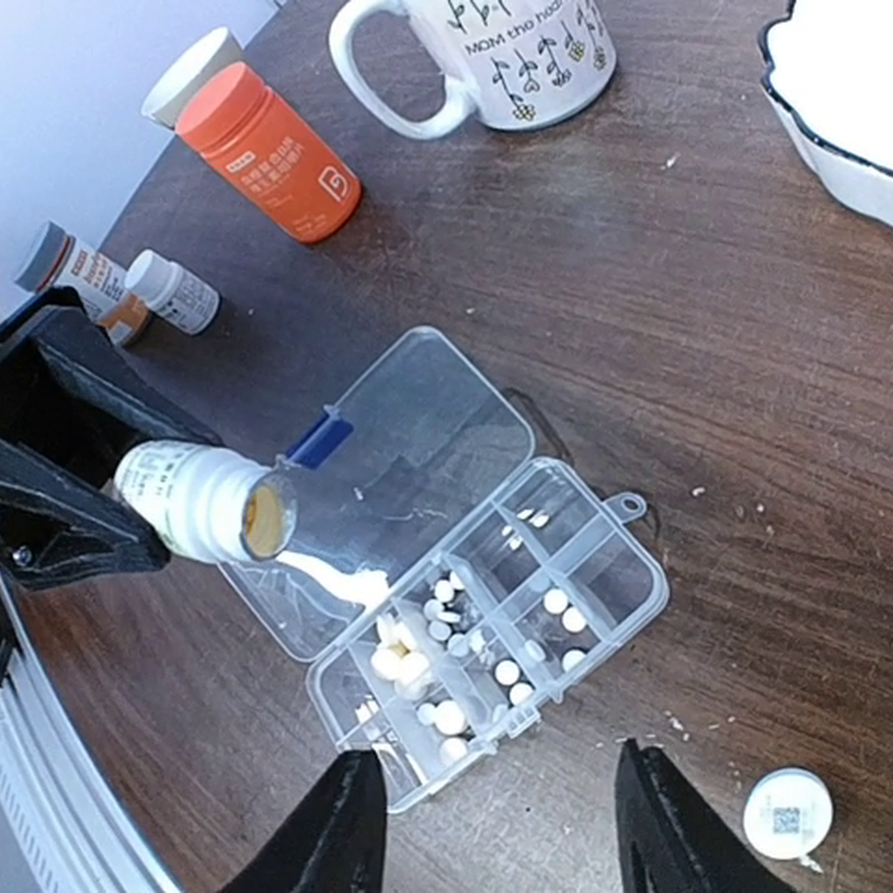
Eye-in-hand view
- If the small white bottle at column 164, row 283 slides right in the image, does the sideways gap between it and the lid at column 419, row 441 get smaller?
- yes
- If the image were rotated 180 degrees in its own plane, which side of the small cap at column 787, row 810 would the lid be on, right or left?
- right
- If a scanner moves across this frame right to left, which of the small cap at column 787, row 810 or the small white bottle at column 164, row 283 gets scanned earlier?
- the small cap
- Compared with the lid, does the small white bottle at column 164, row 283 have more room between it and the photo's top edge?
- no
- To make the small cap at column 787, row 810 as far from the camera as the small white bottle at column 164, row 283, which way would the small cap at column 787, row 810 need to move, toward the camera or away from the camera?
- away from the camera
